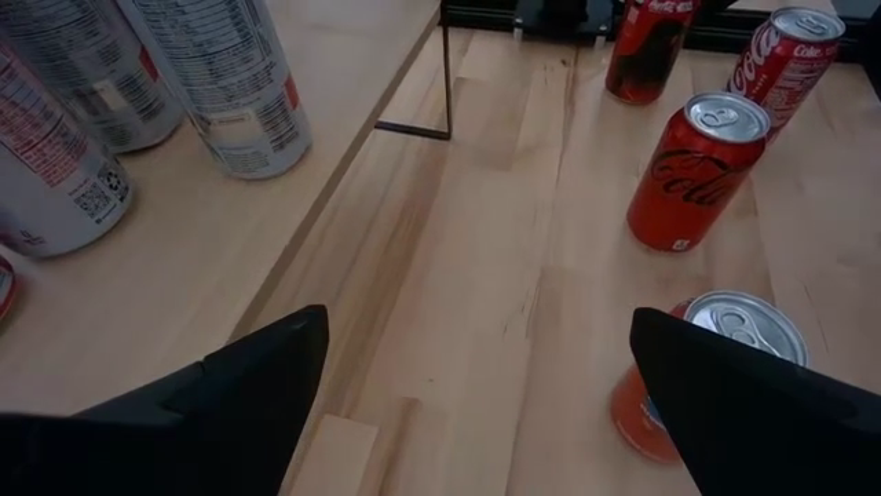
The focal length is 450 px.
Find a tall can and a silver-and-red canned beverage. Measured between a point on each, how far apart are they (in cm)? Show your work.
Tall can: pixel (209, 39), depth ≈ 18.4 cm
Silver-and-red canned beverage: pixel (788, 57), depth ≈ 36.7 cm
Offset in the image plane ≈ 39.2 cm
Depth offset = 36.7 − 18.4 = 18.3 cm
Total distance = √(offset in the image plane² + depth offset²) = √(39.2² + 18.3²) = 43.3 cm
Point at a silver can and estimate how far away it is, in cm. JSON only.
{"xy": [65, 190], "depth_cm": 20.4}
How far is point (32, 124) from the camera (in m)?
0.19
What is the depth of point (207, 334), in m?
0.20
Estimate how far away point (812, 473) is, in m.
0.06
